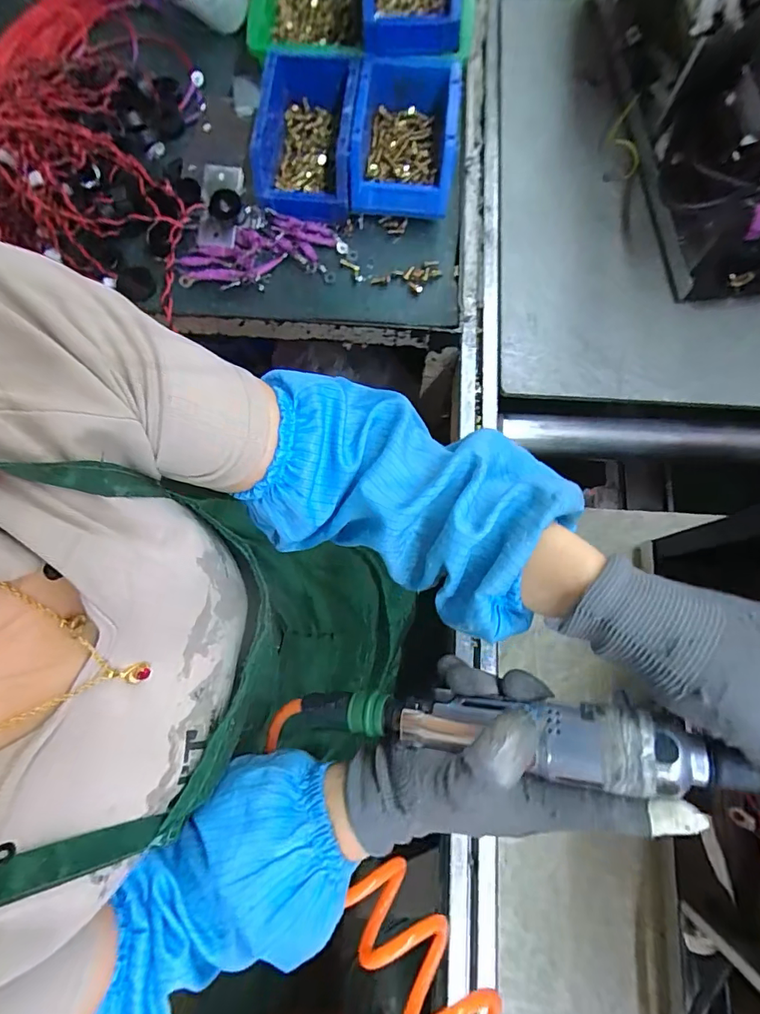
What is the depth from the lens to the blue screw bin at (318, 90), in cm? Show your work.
Opposite edges: (305, 54), (294, 217)
Real size parallel to the image plane ≈ 18.3 cm
Size in the image = sqrt((305 - 294)^2 + (217 - 54)^2) = 163 px
Focal length ≈ 470 px
Distance from the camera = focal length * real size / size in the image = 470 * 18.3 / 163 = 52.8 cm
